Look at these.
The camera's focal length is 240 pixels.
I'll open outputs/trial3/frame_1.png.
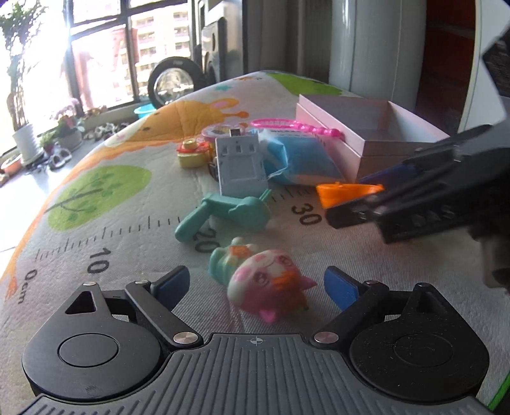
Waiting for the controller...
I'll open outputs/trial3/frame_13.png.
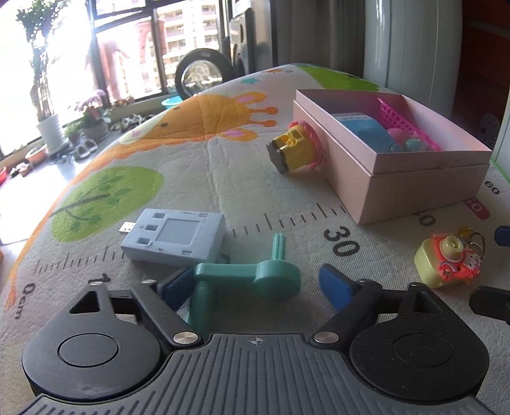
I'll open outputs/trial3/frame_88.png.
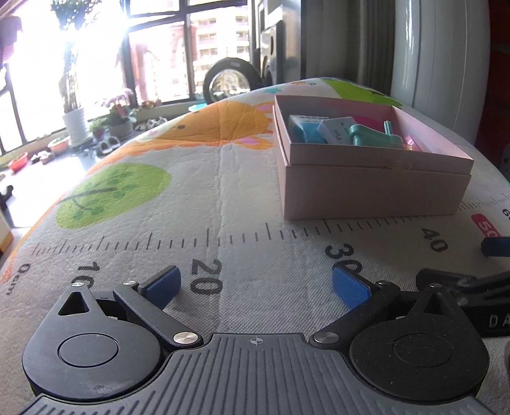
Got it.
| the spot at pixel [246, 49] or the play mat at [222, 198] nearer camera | the play mat at [222, 198] |
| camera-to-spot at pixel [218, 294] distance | 14.5 centimetres |
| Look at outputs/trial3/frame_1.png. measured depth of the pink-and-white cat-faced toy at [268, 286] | 11.6 centimetres |
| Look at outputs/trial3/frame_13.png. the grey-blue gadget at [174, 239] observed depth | 16.5 centimetres |
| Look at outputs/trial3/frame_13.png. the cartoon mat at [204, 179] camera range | 25.6 centimetres |
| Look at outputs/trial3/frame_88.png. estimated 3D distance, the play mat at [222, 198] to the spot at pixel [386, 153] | 15.2 centimetres |
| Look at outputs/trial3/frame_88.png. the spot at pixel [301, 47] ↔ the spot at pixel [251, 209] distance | 67.2 centimetres |
